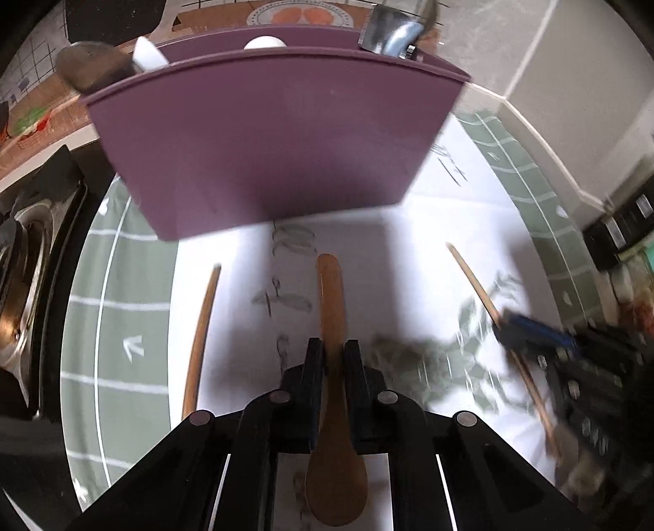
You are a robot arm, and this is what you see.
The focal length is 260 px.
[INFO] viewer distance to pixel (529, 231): 19.9 cm
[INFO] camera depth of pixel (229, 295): 13.4 cm
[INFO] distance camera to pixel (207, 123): 8.8 cm
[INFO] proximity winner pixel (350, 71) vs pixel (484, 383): pixel (350, 71)
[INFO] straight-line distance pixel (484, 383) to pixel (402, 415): 9.7 cm
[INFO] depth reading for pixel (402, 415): 6.6 cm
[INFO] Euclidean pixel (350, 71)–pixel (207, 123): 6.2 cm
